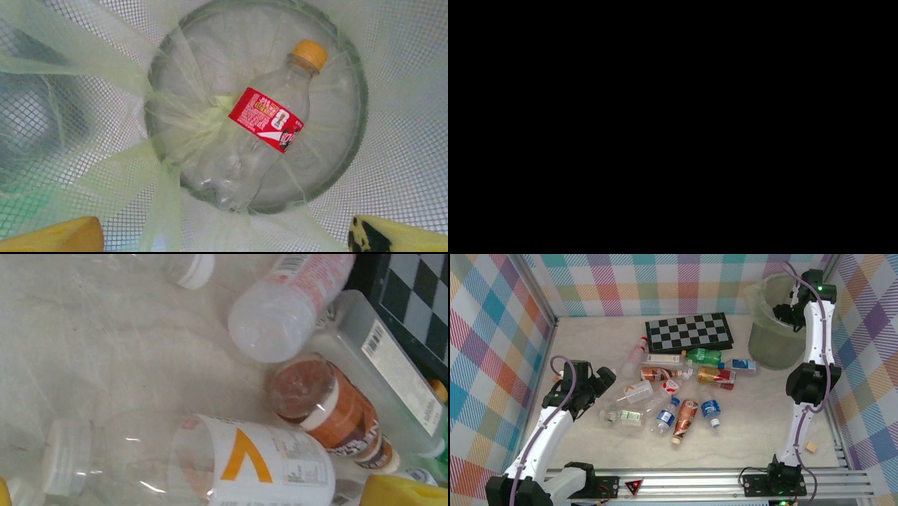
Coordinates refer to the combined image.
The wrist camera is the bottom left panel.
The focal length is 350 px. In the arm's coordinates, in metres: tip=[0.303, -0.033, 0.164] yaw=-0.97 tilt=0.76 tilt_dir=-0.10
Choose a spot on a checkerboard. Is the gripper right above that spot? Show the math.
Checkerboard: pixel (428, 263)
Going straight down, the gripper lands at: (82, 449)
Gap right in the picture ≈ 0.349 m
Gap up in the picture ≈ 0.161 m
Picture right, in the arm's axes = (cos(yaw), sin(yaw)) = (cos(-0.97), sin(-0.97)) = (0.565, -0.825)
Picture up, in the arm's axes = (-sin(yaw), cos(yaw)) = (0.825, 0.565)
Move = gap right · picture right + gap up · picture up = 0.349 · (0.565, -0.825) + 0.161 · (0.825, 0.565) = (0.330, -0.197) m
Target = tip + move = (0.303, -0.033) + (0.330, -0.197) = (0.633, -0.230) m
Length of the move = √(0.330² + (-0.197)²) = 0.384 m
Lined up (within 0.02 m)? 0.384 ≥ 0.02, so no
